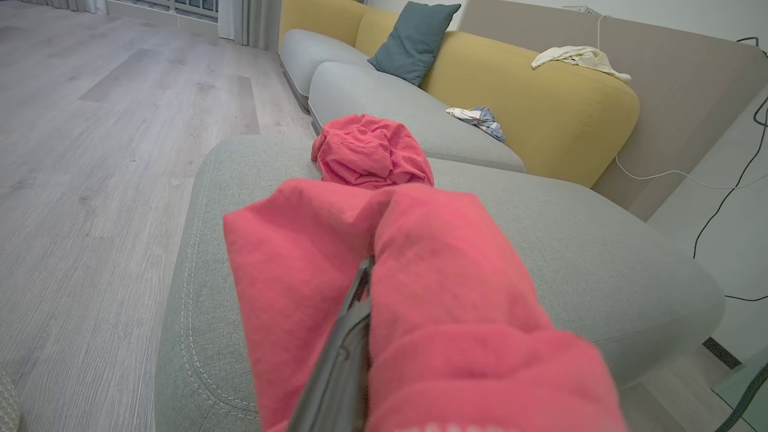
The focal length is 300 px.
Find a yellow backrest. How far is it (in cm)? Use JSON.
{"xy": [564, 107], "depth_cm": 102.5}
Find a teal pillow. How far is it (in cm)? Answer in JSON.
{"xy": [404, 59], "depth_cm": 164.2}
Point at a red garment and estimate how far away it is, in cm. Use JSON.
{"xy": [369, 156], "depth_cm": 40.3}
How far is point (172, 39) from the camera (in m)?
2.52
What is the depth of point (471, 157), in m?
0.92
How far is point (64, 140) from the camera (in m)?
0.96
